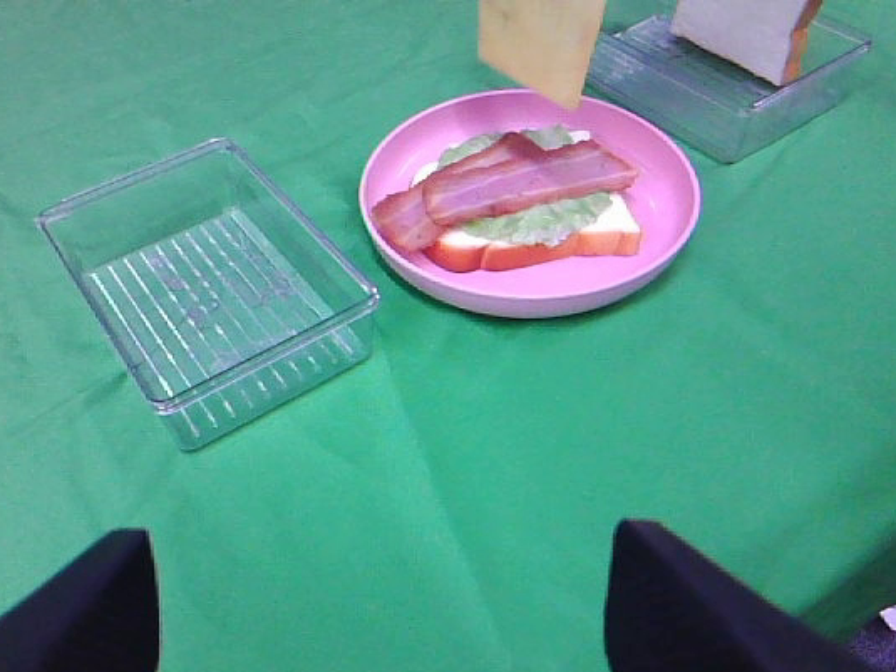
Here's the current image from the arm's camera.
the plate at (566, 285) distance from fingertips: 15.9 inches
